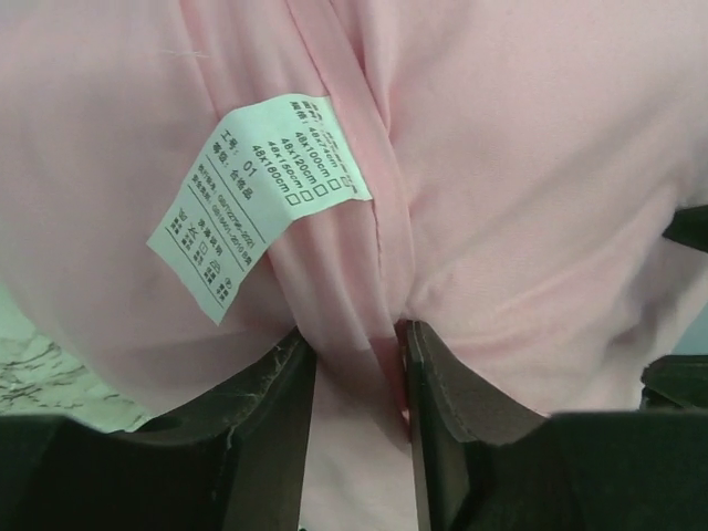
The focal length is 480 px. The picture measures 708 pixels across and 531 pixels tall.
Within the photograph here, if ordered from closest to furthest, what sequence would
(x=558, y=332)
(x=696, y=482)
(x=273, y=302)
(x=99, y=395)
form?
(x=696, y=482) < (x=273, y=302) < (x=558, y=332) < (x=99, y=395)

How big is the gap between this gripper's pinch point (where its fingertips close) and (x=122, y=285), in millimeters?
75

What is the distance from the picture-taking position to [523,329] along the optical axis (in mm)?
159

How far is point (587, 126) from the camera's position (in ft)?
0.466

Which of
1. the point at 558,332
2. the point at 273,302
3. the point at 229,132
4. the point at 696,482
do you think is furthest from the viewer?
the point at 558,332

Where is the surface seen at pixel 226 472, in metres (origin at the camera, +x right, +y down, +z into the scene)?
(-0.017, 0.028, 0.065)

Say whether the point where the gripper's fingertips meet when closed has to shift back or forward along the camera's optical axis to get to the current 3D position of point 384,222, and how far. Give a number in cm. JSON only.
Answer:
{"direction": "back", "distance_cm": 2.8}

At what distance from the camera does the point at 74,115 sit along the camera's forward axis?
13.6cm

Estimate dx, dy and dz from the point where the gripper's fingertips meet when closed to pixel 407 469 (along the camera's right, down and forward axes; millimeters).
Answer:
(14, 46, 6)

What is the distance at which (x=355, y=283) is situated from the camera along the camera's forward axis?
0.398ft

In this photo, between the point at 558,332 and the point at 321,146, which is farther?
the point at 558,332

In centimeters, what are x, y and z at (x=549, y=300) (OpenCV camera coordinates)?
(6.7, 1.2, 16.0)

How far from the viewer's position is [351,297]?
0.122 m

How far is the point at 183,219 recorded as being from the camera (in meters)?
0.127

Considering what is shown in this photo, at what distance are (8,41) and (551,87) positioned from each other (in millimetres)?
157

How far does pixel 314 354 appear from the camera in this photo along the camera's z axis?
13.2cm

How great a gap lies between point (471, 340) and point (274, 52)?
101 millimetres

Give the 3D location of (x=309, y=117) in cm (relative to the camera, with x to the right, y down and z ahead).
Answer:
(-1.0, -3.5, 11.4)

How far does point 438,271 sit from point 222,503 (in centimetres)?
9.1

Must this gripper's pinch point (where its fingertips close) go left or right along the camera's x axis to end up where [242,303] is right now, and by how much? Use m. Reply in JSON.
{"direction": "left", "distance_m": 0.034}

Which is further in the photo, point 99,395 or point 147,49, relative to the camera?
point 99,395

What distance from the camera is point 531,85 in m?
0.134

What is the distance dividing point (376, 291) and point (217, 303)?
42mm

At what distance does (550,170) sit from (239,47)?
9.4 centimetres

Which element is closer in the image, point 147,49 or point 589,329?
point 147,49

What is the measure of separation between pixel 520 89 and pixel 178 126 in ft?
0.307

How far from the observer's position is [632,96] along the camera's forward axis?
14.6 centimetres
